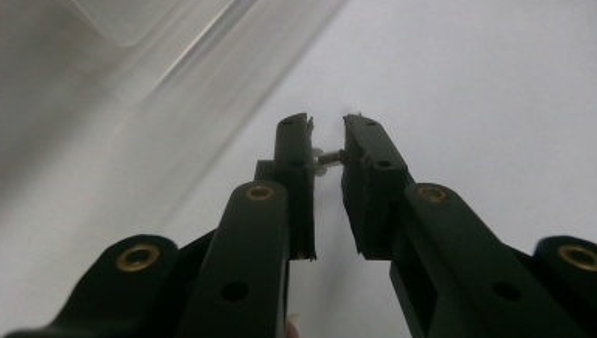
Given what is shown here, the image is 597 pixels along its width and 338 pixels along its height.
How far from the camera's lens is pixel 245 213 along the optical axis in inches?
2.95

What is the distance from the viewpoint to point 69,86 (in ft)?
0.44

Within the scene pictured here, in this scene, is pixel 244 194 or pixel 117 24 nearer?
pixel 244 194

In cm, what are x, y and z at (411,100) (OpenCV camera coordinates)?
(4.9, -3.0, 14.4)

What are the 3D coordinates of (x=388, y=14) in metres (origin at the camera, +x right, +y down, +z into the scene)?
(0.040, -0.069, 0.150)

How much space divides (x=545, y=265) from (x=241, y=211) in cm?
6.2

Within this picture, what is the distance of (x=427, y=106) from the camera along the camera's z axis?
14.5cm

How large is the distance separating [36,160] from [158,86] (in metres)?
0.05

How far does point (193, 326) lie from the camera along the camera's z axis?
1.94 inches

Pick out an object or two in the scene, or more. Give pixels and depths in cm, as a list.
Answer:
- small screw (331, 155): 12.7 cm

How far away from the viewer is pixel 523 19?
15.6 cm

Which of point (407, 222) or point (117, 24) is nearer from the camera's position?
point (407, 222)

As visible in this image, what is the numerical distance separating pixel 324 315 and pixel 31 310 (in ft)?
0.35

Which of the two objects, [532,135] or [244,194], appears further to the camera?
[532,135]

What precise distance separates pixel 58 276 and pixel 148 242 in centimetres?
8.3

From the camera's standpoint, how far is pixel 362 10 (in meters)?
0.15

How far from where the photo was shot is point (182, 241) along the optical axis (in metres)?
0.13

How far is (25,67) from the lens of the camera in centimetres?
13.4
